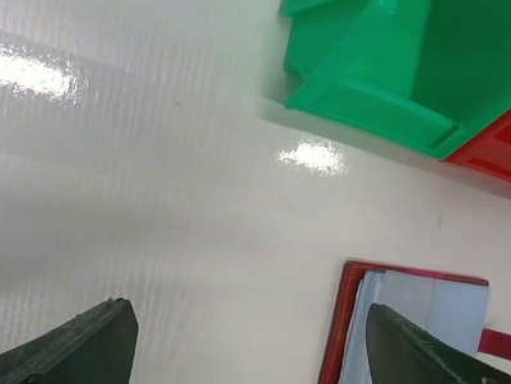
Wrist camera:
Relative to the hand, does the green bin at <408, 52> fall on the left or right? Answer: right
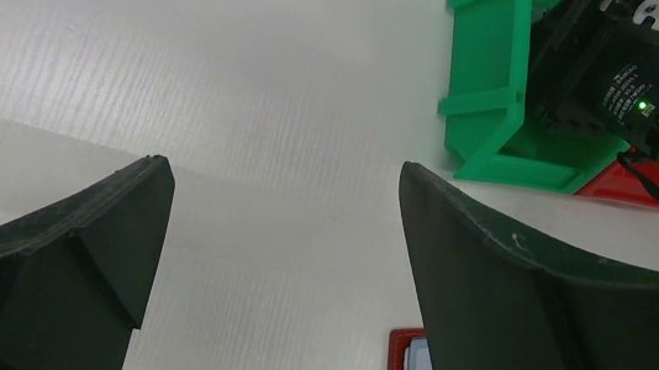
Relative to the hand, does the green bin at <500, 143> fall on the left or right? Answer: right
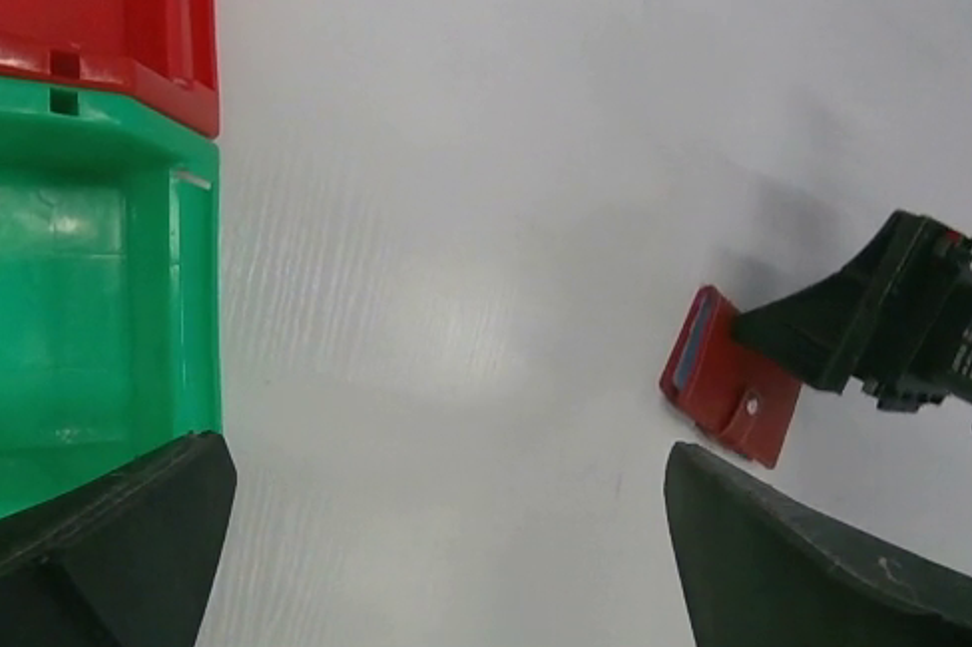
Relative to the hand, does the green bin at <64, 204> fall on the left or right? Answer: left
